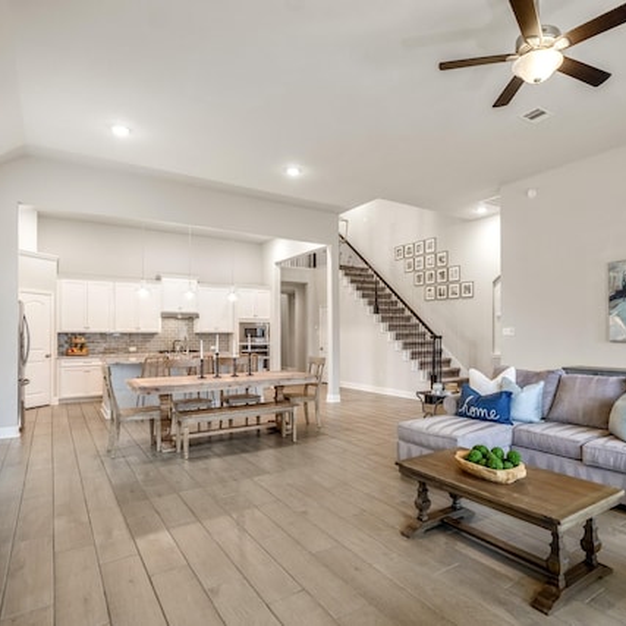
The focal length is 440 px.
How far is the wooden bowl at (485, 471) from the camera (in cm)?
244.7
